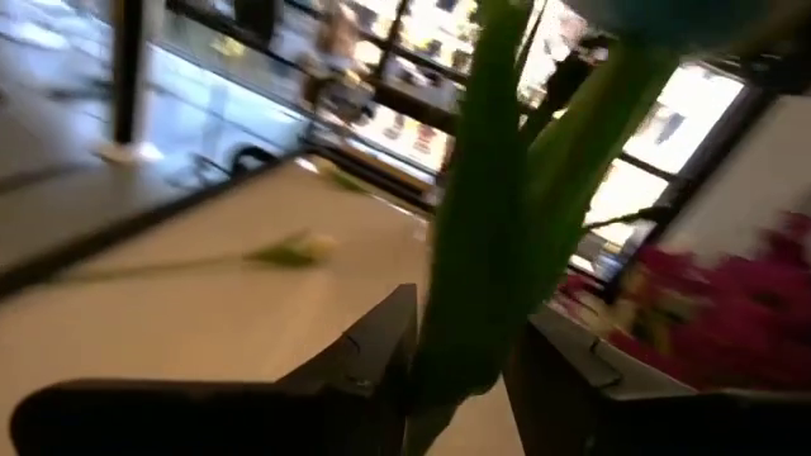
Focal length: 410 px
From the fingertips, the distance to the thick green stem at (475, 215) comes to 0.043 metres.
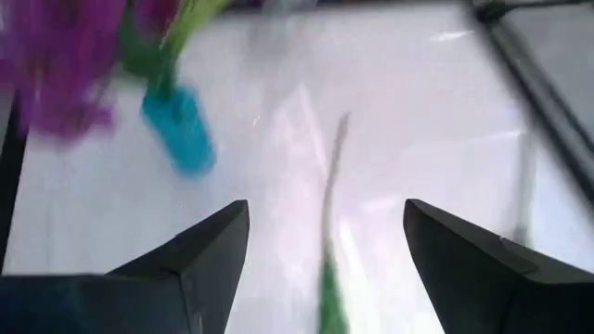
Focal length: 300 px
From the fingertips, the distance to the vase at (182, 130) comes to 0.265 metres.
